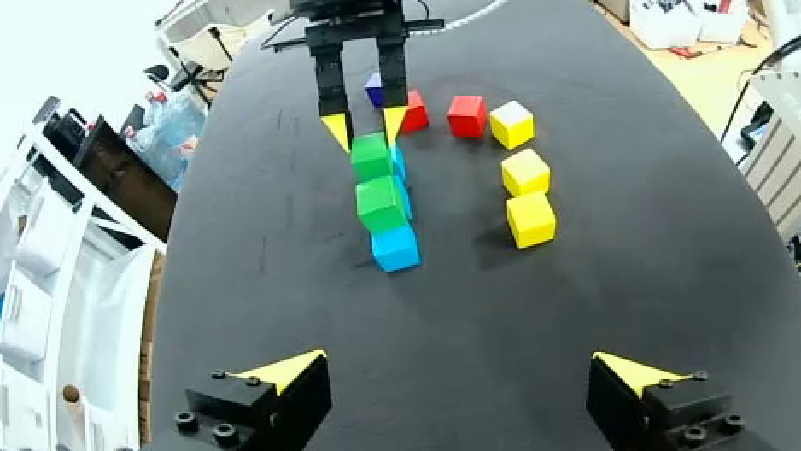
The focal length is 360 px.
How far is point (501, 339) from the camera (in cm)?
25.4
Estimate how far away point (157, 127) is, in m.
1.411
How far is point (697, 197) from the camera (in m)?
0.281
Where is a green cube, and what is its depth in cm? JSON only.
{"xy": [381, 210], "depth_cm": 26.0}
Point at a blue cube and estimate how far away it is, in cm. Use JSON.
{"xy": [397, 245], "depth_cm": 27.4}
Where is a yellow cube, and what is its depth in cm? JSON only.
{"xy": [533, 222], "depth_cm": 26.4}
